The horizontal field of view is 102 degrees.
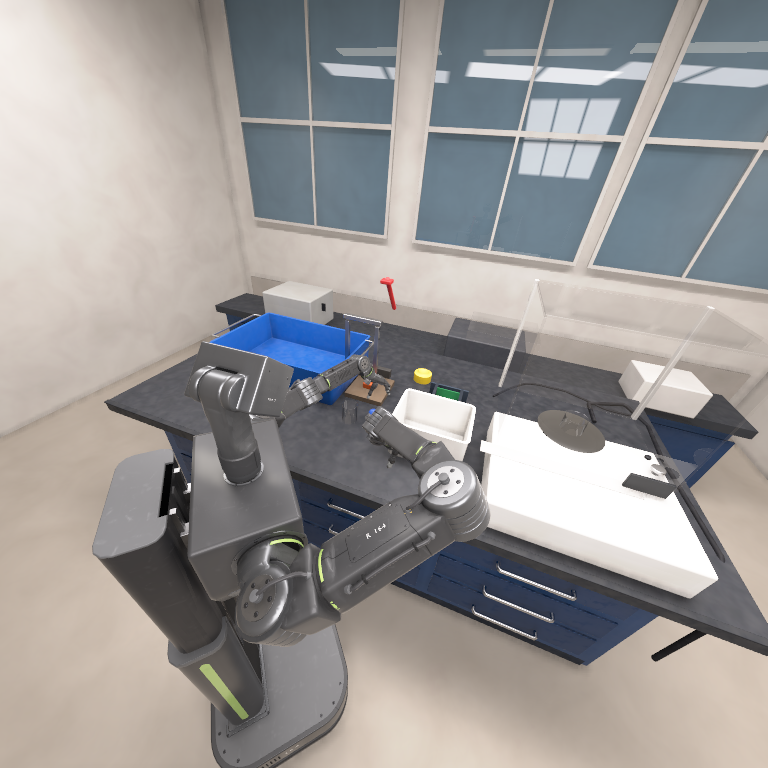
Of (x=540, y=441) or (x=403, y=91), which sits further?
(x=403, y=91)

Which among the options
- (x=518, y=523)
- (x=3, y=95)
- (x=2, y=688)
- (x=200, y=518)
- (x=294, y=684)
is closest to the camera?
(x=200, y=518)

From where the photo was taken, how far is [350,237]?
324.7 cm

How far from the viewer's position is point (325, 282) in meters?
3.618

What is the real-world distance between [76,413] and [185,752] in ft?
7.995

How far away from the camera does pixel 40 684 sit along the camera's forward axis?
1.193m

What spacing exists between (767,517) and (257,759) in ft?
10.649

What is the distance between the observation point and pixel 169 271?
300.8 cm

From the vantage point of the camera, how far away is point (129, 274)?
2.682m

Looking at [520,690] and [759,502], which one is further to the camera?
[759,502]

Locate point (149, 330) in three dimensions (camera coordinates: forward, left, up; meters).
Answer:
(2.968, 2.273, 0.519)

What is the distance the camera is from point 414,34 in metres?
2.306

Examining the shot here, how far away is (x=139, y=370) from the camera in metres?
2.968

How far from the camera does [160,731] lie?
1.119 meters

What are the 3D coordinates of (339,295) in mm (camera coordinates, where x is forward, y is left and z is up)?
(3609, 524, 1043)

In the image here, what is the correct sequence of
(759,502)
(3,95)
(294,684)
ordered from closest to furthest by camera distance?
(294,684), (3,95), (759,502)

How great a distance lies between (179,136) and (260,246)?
3.725 feet

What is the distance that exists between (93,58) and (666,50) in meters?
3.832

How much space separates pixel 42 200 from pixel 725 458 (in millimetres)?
5519

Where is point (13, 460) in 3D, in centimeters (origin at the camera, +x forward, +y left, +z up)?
(202.2, 244.7, -50.5)

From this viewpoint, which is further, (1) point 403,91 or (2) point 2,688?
(1) point 403,91

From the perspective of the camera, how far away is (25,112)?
1.907 meters

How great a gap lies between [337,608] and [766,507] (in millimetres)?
3331
